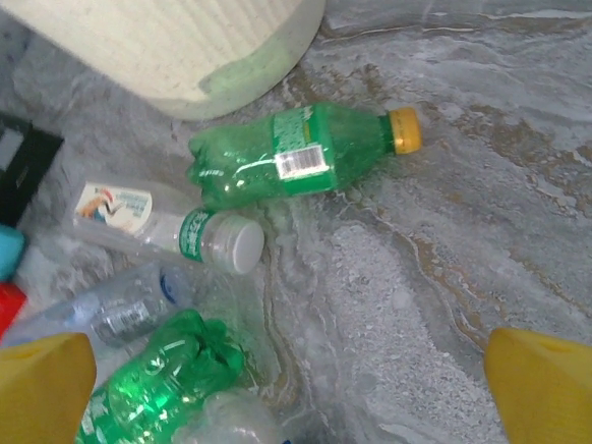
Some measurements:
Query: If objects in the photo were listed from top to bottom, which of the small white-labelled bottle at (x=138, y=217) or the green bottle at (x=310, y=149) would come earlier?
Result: the green bottle
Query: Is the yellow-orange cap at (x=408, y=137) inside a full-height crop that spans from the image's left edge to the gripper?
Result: no
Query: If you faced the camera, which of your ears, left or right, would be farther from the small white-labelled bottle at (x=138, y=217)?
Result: left
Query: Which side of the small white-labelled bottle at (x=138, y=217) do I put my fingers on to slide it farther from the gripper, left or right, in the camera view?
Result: right
